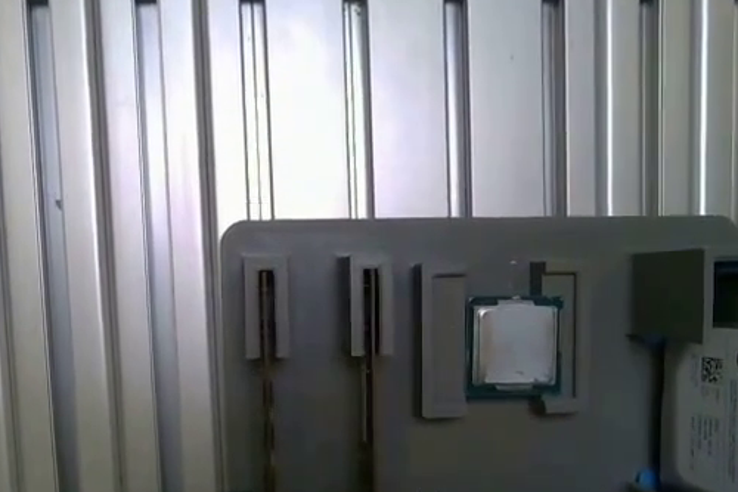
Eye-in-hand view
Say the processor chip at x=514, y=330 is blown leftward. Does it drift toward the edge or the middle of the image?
the middle
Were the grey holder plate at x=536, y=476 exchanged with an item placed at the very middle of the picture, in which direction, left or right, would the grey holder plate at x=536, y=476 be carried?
left
